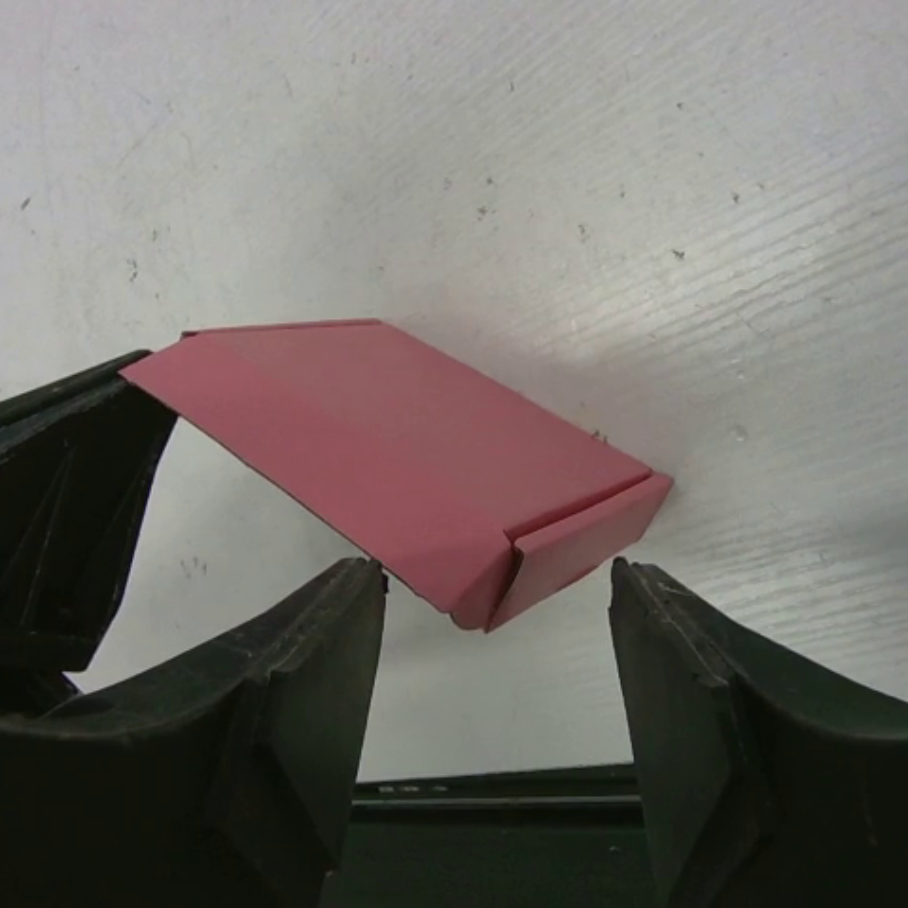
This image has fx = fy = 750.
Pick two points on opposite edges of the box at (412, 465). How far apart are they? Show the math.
Real size ≈ 13.4 cm
Opposite edges: (183, 336), (594, 568)
Size in pixels = √((594 − 183)² + (568 − 336)²) = 472 px
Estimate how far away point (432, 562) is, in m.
0.152
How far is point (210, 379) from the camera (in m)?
0.196
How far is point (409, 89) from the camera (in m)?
0.256
